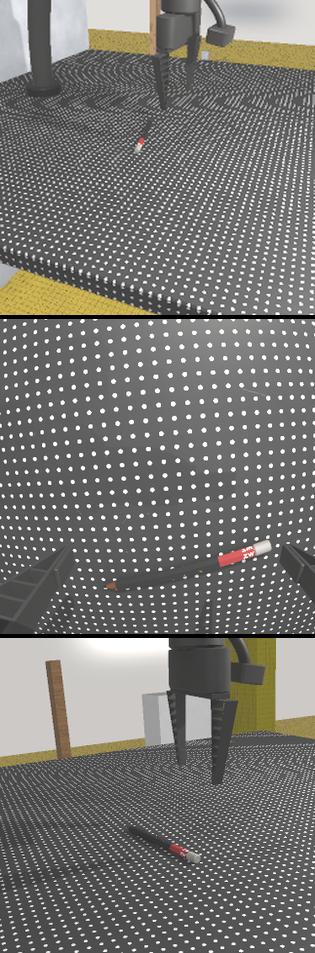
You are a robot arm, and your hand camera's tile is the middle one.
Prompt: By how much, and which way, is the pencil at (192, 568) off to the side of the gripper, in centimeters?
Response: Roughly 1.7 centimeters right.

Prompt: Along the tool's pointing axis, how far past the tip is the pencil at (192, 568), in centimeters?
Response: The pencil at (192, 568): 7.4 centimeters.

